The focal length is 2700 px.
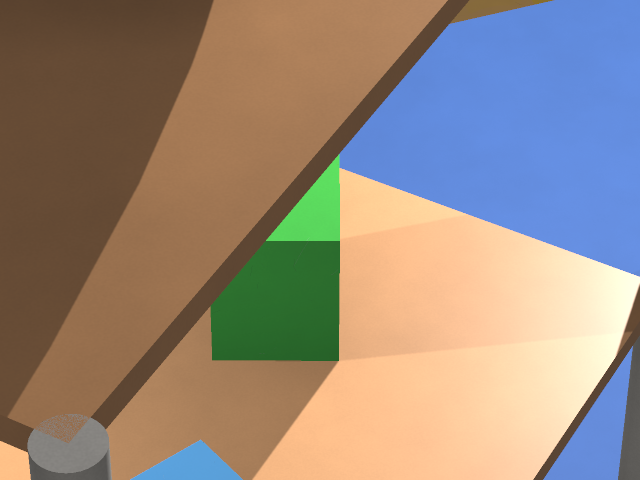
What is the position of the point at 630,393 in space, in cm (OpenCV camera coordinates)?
(12.8, 6.3, 111.5)

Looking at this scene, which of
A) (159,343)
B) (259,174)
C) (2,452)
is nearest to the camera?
(159,343)

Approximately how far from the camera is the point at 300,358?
1.045m

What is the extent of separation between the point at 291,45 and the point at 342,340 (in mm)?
332

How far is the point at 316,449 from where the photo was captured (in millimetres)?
1011

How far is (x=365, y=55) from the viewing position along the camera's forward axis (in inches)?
28.86

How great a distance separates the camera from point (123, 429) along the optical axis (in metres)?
1.019

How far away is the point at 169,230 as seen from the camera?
68.0 centimetres

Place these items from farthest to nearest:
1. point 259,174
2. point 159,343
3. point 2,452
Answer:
point 2,452, point 259,174, point 159,343

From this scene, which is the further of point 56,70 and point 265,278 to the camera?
point 265,278

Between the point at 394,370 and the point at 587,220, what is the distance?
521mm

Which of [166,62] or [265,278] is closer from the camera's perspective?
[166,62]

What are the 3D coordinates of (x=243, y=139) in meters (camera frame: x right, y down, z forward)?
(-0.020, -0.026, 0.707)

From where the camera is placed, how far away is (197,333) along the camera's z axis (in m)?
1.057

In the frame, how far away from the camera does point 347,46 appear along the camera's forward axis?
736mm

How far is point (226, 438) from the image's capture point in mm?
1015

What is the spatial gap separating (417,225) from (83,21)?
37.9 cm

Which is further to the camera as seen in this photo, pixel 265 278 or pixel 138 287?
pixel 265 278

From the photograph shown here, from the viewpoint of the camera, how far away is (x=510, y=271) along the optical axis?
1.084 metres

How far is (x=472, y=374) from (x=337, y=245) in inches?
3.17

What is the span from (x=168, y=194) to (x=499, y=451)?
1.146ft

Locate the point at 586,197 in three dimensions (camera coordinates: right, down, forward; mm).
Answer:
(154, -25, 1559)

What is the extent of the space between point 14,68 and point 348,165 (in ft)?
2.812
